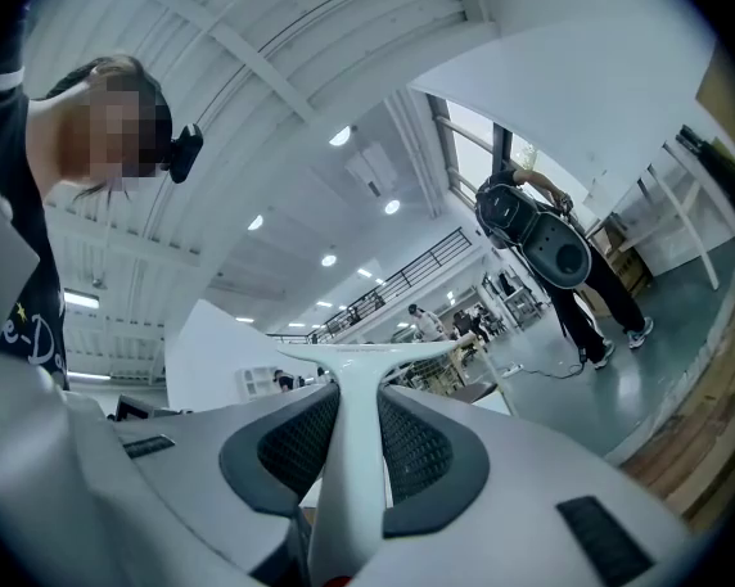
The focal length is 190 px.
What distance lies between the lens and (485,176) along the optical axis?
3423mm

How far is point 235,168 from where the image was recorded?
1.25 metres

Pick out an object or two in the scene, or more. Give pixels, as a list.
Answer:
- white handle (355, 461)

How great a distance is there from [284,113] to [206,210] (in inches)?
44.24

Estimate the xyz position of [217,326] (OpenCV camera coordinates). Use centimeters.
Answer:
(-330.3, 77.4, 359.8)

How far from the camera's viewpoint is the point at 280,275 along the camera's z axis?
276.56 inches

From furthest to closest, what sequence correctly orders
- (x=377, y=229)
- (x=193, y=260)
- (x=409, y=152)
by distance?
1. (x=377, y=229)
2. (x=409, y=152)
3. (x=193, y=260)

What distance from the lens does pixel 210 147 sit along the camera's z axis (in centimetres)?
100.0

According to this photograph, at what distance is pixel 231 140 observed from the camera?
1.06m

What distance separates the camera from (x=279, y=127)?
3.791 ft

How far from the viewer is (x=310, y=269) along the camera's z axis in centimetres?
740.8

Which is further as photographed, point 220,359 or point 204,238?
point 220,359

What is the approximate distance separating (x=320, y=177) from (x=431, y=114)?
10.121 feet

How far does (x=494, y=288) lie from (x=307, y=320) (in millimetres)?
7293

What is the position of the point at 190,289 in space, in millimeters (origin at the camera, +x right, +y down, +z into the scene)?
(-2130, -25, 1830)

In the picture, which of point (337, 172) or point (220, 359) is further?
point (337, 172)

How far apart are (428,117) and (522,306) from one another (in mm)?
4805

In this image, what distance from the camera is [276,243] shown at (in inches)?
225.74
